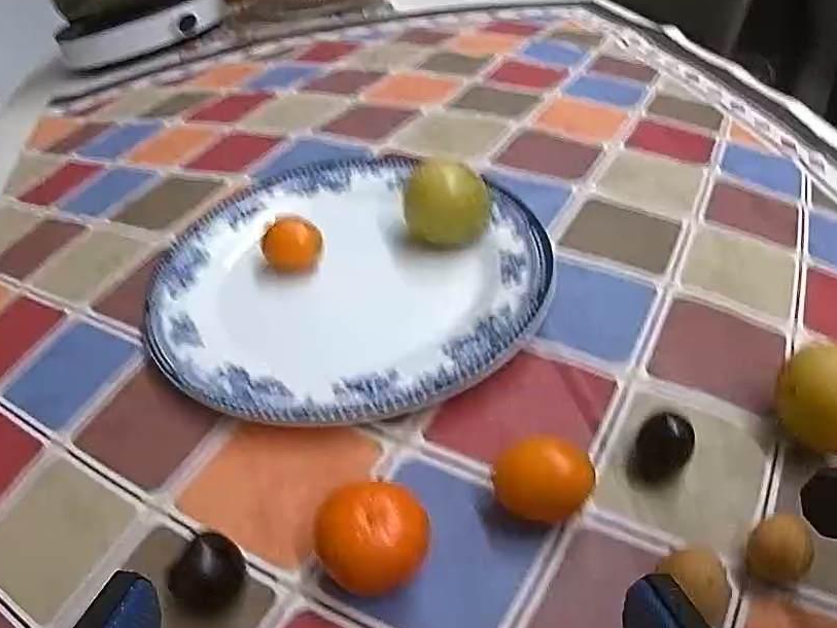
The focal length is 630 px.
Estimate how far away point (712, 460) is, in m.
0.242
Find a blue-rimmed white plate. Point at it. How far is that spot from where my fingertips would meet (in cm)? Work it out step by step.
Where the fingertips would meet: at (390, 572), depth ≈ 13.1 cm
Blue-rimmed white plate: at (395, 323), depth ≈ 30.7 cm
Ahead = object depth - fingertip depth = 30.7 - 13.1 = 17.6 cm
Right of the fingertips ≈ 0.2 cm
Down from the fingertips ≈ -7.6 cm
Straight-line distance = √(ahead² + right² + down²) = √(17.6² + 0.2² + (-7.6)²) = 19.2 cm
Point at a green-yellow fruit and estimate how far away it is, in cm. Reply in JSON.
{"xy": [824, 388], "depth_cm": 21.3}
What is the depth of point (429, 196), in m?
0.318
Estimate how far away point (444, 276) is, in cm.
32.7
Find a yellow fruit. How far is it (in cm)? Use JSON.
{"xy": [778, 546], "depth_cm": 19.2}
